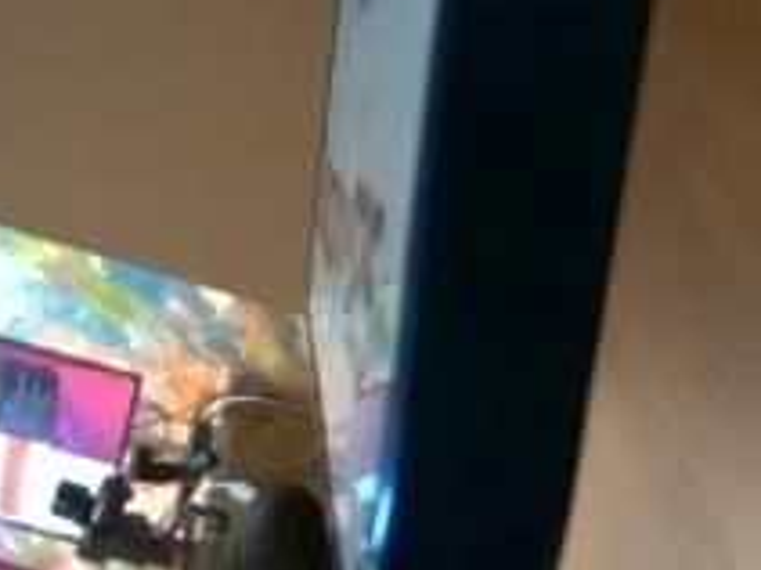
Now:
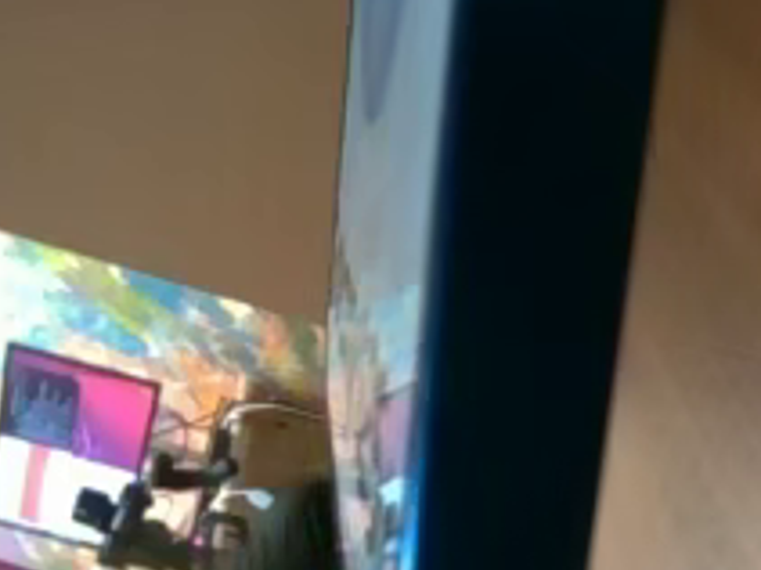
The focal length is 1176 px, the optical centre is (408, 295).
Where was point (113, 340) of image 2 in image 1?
[94, 332]
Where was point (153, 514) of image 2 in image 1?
[133, 507]
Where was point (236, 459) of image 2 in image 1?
[217, 452]
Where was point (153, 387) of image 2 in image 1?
[134, 379]
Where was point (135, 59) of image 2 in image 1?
[111, 42]
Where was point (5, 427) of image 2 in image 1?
out of view
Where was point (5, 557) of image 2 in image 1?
out of view
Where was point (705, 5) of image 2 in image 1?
out of view
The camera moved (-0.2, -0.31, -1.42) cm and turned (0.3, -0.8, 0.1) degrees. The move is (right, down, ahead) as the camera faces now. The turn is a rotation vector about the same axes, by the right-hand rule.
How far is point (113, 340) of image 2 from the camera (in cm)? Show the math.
Same point in image 1: (94, 332)
Lens distortion: small
Corrected for the turn = (94, 332) rotated by (-0.3, 0.8, -0.1) degrees = (112, 339)
Parallax in x = 112 - 113 = -1 px, too small to triangulate
Depth by eye ~ 312.7 cm
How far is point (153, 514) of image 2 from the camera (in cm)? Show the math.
Same point in image 1: (133, 507)
Lens distortion: small
Corrected for the turn = (133, 507) rotated by (-0.3, 0.8, -0.1) degrees = (150, 513)
Parallax in x = 150 - 153 = -3 px, too small to triangulate
Depth by eye ~ 252.0 cm
